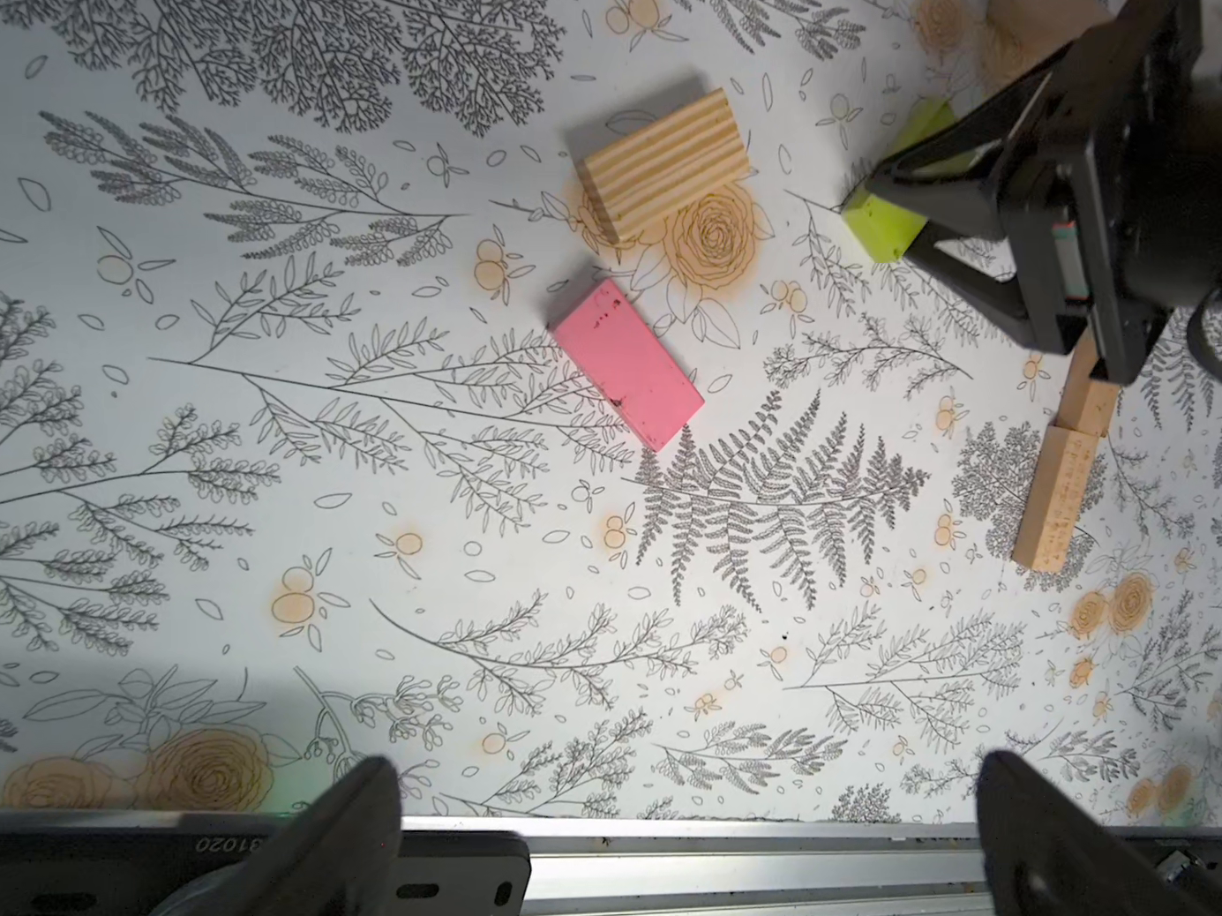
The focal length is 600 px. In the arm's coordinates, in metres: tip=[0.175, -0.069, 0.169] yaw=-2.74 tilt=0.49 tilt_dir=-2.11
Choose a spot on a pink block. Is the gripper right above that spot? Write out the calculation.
Pink block: at (625, 362)
Spot straight below the gripper: (525, 509)
Error right in the picture ≈ 0.037 m
Error up in the picture ≈ 0.054 m
Picture right, in the arm's axes = (cos(yaw), sin(yaw)) = (cos(-2.74), sin(-2.74)) = (-0.920, -0.391)
Picture up, in the arm's axes = (-sin(yaw), cos(yaw)) = (0.391, -0.920)
Move = error right · picture right + error up · picture up = 0.037 · (-0.920, -0.391) + 0.054 · (0.391, -0.920) = (-0.013, -0.064) m
Goal = tip + move = (0.175, -0.069) + (-0.013, -0.064) = (0.162, -0.133) m
Length of the move = √((-0.013)² + (-0.064)²) = 0.065 m
Lined up (within 0.02 m)? 0.065 ≥ 0.02, so no
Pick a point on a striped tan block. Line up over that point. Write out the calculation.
Striped tan block: at (664, 162)
Spot straight below the gripper: (525, 509)
Error right in the picture ≈ 0.053 m
Error up in the picture ≈ 0.121 m
Picture right, in the arm's axes = (cos(yaw), sin(yaw)) = (cos(-2.74), sin(-2.74)) = (-0.920, -0.391)
Picture up, in the arm's axes = (-sin(yaw), cos(yaw)) = (0.391, -0.920)
Move = error right · picture right + error up · picture up = 0.053 · (-0.920, -0.391) + 0.121 · (0.391, -0.920) = (-0.001, -0.132) m
Goal = tip + move = (0.175, -0.069) + (-0.001, -0.132) = (0.174, -0.201) m
Length of the move = √((-0.001)² + (-0.132)²) = 0.132 m
Already lined up (within 0.02 m)? 0.132 ≥ 0.02, so no
